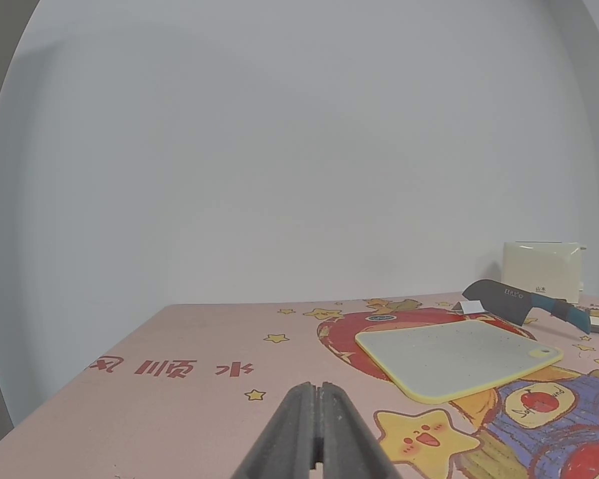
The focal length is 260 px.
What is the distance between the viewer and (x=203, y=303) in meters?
0.610

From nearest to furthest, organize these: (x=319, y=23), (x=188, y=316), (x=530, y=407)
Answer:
1. (x=530, y=407)
2. (x=188, y=316)
3. (x=319, y=23)

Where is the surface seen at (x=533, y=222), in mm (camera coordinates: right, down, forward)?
(908, -81, 788)

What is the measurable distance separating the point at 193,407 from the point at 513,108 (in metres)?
1.303

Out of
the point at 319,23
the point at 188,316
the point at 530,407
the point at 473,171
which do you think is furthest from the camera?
the point at 473,171

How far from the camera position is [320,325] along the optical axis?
0.457m

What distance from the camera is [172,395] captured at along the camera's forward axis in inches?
8.53

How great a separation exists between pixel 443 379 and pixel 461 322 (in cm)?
23.7

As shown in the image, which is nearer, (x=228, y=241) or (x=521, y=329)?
(x=521, y=329)

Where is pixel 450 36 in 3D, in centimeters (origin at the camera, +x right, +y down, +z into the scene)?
(55.2, -78.3, 74.5)

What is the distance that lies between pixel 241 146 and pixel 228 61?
263mm

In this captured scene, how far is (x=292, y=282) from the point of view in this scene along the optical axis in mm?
646

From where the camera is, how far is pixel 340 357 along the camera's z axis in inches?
12.45

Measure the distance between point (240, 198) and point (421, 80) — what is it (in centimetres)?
68.2

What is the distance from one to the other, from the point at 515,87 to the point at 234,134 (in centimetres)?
112.5

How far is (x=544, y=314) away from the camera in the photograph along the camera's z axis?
1.369 ft

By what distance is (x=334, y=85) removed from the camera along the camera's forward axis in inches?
26.61

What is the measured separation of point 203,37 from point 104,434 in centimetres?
88.2

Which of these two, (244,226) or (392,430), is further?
(244,226)

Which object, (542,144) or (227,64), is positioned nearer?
(227,64)

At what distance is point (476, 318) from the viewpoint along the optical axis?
434mm

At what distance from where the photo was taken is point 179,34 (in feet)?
1.988

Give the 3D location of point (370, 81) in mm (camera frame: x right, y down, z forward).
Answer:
(205, -474, 692)
